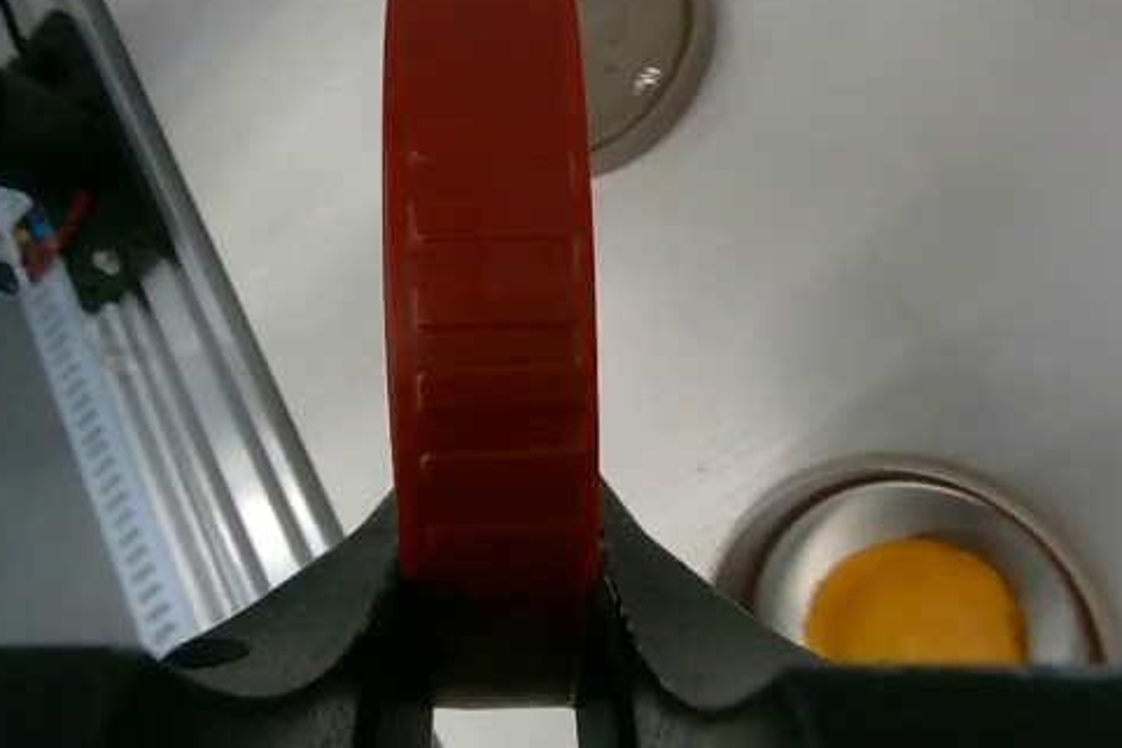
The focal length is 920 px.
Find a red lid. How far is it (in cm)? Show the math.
Position in the image: (491, 297)
Edge pixels: (386, 264), (592, 259)
Size in pixels = sqrt((592 - 386)^2 + (264 - 259)^2) = 206 px
Real size: about 1.9 cm
Distance = focal length * real size / size in pixels = 920 * 1.9 / 206 = 8.5 cm
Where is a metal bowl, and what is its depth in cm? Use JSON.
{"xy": [833, 511], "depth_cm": 29.8}
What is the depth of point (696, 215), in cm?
34.7
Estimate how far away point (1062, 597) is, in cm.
25.7
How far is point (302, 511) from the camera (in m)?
0.423
